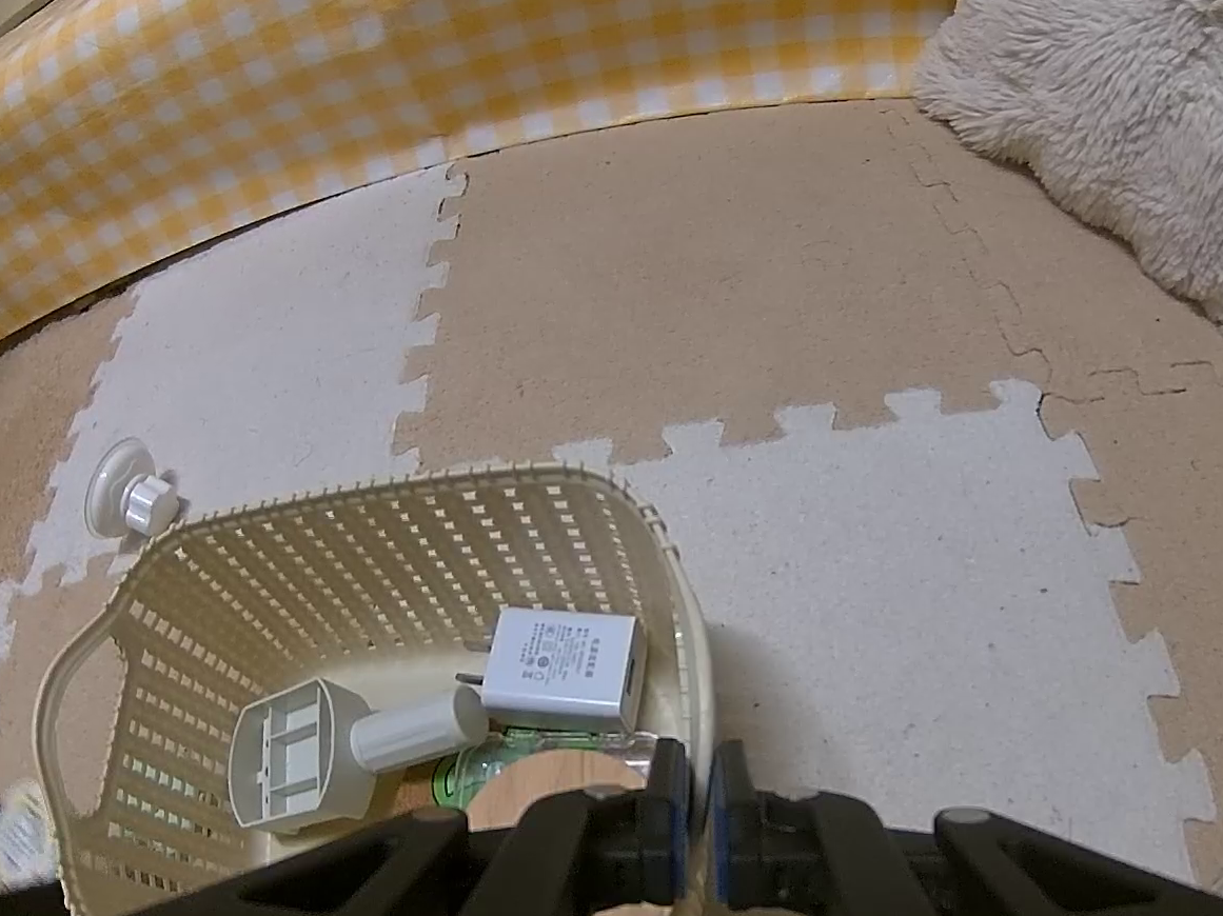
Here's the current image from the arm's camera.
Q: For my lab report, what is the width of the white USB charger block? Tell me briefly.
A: The width across the white USB charger block works out to 0.050 meters.
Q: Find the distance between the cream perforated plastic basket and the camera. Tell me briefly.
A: The estimated depth of the cream perforated plastic basket from the camera is 0.245 meters.
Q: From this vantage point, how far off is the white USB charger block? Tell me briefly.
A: The white USB charger block has a depth from the camera of 0.238 meters.
